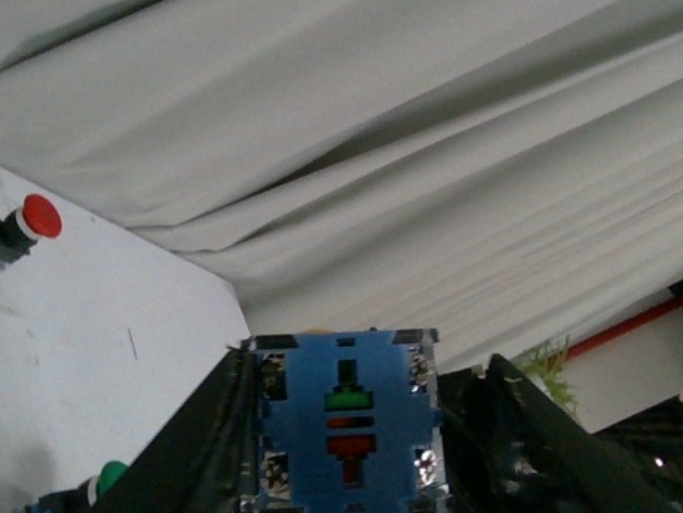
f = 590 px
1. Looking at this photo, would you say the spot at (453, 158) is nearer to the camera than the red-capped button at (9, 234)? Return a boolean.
False
